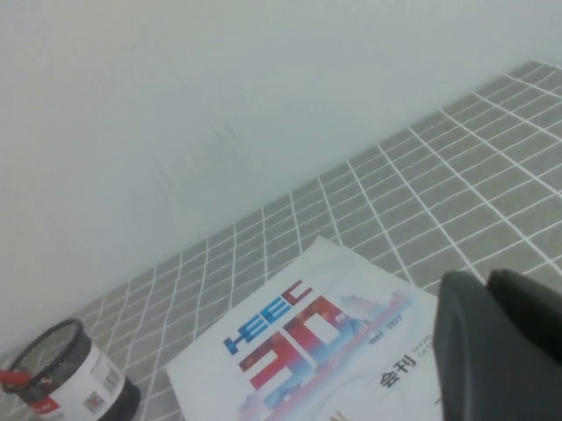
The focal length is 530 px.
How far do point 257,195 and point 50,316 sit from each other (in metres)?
0.41

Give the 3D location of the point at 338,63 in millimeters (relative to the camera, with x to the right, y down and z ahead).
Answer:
(82, -194, 673)

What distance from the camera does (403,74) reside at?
68.1 cm

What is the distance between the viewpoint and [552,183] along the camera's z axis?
17.61 inches

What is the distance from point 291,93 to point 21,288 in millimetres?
529

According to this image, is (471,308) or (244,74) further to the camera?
(244,74)

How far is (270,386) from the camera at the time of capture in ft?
1.39

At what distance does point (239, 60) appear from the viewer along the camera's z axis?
26.44 inches

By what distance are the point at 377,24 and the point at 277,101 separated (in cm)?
15.4

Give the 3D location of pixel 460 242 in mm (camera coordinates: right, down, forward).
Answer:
(158, 22, 452)

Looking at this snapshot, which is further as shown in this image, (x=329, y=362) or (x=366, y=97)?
(x=366, y=97)

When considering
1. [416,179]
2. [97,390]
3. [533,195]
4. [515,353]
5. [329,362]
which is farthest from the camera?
[416,179]

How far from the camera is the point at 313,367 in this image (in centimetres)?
41.1

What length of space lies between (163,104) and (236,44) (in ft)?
0.41

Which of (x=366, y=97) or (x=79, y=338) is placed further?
(x=366, y=97)

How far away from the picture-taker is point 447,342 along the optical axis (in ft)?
0.36

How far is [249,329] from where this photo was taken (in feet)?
1.66

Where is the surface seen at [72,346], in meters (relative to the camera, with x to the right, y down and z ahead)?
(-0.187, 0.121, 0.496)

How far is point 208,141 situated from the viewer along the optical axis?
0.72 metres

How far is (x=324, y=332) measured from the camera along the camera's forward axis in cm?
43.9

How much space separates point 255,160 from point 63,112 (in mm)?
261

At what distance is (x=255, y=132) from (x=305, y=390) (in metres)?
0.40

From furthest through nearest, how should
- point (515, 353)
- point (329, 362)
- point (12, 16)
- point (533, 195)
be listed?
point (12, 16) → point (533, 195) → point (329, 362) → point (515, 353)
